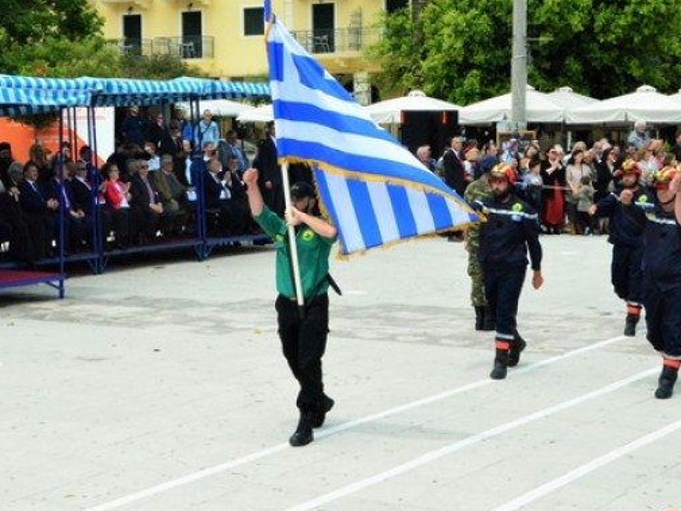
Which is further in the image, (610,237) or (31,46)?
(31,46)

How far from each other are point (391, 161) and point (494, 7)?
106 feet

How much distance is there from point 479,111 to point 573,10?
1082cm

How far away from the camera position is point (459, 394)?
1209 cm

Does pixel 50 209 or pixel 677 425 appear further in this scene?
pixel 50 209

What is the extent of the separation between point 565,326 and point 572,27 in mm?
27217

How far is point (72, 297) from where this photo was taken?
18.5 meters

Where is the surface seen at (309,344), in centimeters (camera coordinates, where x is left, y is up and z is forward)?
(21, -60, 1012)

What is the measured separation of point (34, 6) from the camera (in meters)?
49.6

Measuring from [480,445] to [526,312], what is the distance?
6989 mm

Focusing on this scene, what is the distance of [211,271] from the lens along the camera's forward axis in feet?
71.0

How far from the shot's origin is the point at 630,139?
31643 mm

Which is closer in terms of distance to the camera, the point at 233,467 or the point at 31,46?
the point at 233,467

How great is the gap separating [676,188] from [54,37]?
139 feet

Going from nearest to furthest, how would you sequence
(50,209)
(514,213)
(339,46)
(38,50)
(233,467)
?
1. (233,467)
2. (514,213)
3. (50,209)
4. (38,50)
5. (339,46)

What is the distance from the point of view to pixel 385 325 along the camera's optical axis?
15.9m

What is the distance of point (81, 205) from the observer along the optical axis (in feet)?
69.7

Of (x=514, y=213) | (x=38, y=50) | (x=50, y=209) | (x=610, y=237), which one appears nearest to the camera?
(x=514, y=213)

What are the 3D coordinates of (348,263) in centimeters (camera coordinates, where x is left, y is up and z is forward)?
(-12, -12, 2211)

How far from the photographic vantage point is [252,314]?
663 inches

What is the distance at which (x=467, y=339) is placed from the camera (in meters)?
15.0

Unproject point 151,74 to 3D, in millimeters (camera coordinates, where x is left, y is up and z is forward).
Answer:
(5974, 5720, 47081)

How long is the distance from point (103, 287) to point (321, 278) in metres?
9.78
